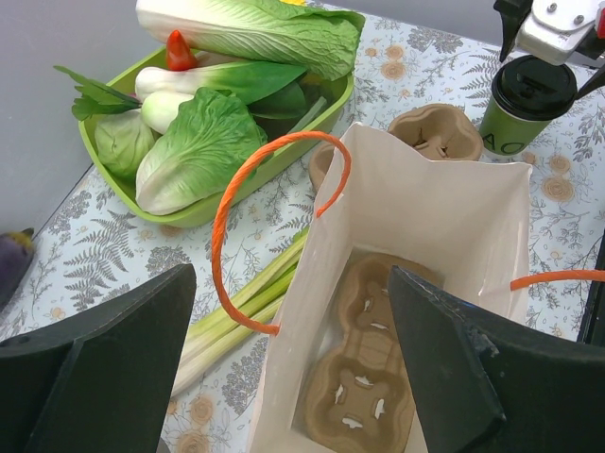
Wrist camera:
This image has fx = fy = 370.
**how far between the surface at (384, 350) and the surface at (208, 22)**
around 446 mm

**Tell me the distance from the viewpoint to the surface at (18, 23).**
around 443 mm

**Distance from camera: which is greater, the surface at (384, 350) or the surface at (466, 434)?**
the surface at (384, 350)

**Estimate the distance that separates the surface at (18, 343) and the surface at (466, 434).**
around 96 mm

**When you look at this picture and think about how far things are from the camera, which would you say is nearer, the surface at (47, 192) or the surface at (18, 343)?**
the surface at (18, 343)

**Distance of the surface at (113, 202) from the lens?**
around 560 mm

